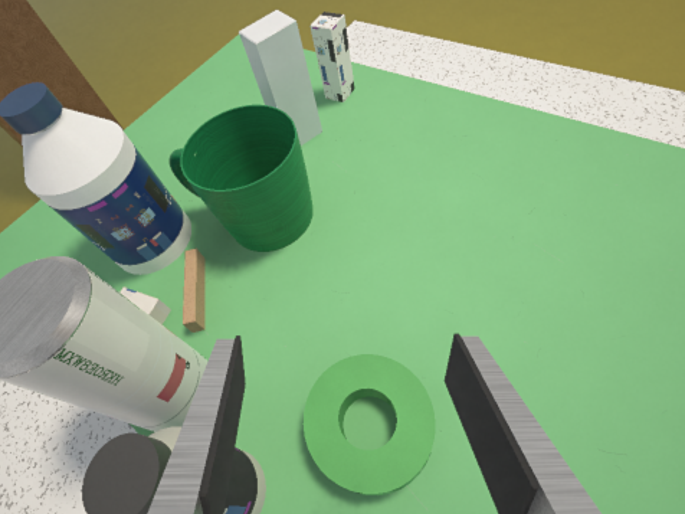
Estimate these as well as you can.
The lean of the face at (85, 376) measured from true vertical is 0 degrees.
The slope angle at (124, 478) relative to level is 0 degrees.
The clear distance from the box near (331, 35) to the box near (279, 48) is 1.3 inches.
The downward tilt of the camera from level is 57 degrees.
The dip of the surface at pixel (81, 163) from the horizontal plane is 53 degrees.
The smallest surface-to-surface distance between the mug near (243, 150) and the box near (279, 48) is 1.3 inches.
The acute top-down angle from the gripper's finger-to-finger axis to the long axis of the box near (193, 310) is 82 degrees.
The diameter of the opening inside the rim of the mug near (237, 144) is 3.1 inches.
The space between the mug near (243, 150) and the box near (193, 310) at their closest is 1.0 inches.
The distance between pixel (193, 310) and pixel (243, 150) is 5.2 inches.
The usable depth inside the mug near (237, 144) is 2.7 inches.
